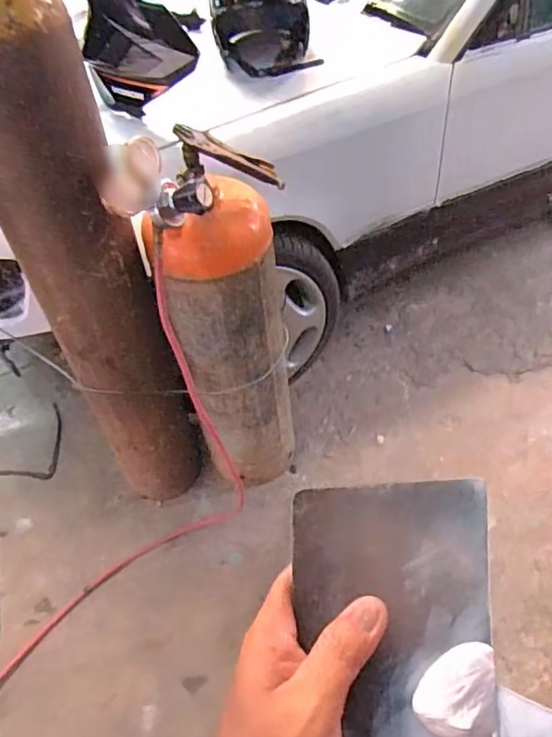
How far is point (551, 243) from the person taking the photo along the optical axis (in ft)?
7.57

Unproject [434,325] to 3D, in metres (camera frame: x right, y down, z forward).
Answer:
(0.585, -0.158, 2.049)

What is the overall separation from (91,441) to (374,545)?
155.7 centimetres

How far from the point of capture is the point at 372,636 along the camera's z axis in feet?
0.88

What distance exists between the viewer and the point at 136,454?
4.812ft

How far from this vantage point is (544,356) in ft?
6.17

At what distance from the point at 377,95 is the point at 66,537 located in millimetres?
1468

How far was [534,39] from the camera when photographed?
1.51 meters

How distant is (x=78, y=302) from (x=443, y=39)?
3.769 ft

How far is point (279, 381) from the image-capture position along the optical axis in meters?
1.41

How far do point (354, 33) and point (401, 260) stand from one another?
26.30 inches

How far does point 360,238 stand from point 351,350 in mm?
421

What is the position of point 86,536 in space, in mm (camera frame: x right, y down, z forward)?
(-534, 471, 1597)

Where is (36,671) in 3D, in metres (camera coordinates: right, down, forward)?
(-0.577, 0.730, 1.371)

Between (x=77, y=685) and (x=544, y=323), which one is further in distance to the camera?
(x=544, y=323)

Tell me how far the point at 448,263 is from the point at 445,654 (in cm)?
208.5

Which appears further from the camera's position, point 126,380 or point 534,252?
point 534,252

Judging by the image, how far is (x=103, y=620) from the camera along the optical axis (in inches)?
56.95

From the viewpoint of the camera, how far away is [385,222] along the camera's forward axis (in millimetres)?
1686

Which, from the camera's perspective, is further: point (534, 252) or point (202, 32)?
point (534, 252)

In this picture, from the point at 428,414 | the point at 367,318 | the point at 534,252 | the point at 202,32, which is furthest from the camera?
the point at 534,252

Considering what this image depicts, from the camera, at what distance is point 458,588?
274 millimetres

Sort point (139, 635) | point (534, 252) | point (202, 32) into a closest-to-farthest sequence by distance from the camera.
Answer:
point (139, 635), point (202, 32), point (534, 252)
